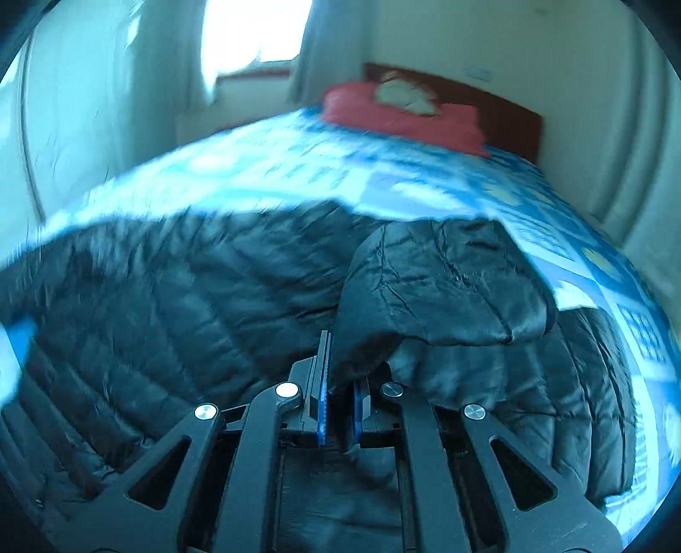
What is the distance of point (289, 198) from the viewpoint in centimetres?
36.4

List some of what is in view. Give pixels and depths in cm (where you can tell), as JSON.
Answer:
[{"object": "dark wooden headboard", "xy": [511, 115], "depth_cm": 104.0}, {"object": "coat", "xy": [443, 288]}]

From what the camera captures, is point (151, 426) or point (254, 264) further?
point (254, 264)

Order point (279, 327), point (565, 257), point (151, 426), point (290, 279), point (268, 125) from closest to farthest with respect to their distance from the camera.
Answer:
point (151, 426) → point (279, 327) → point (290, 279) → point (565, 257) → point (268, 125)

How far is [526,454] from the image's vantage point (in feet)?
0.140

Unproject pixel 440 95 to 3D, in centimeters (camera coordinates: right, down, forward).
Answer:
(53.0, -98.2, 110.2)

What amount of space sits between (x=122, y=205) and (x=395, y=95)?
44.65 inches

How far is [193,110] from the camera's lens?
4.910ft

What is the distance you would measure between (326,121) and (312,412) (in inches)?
46.99

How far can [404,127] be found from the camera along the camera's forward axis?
956 mm

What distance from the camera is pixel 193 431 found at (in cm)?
5.2

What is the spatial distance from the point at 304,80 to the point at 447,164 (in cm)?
108.0

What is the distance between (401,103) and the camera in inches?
38.10

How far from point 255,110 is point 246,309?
1.771m

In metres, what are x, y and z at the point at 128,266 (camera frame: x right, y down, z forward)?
(-0.200, -0.008, 0.185)

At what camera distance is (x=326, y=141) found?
70.3 centimetres

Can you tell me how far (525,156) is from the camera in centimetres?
112.5

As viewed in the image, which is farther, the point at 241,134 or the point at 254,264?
the point at 241,134
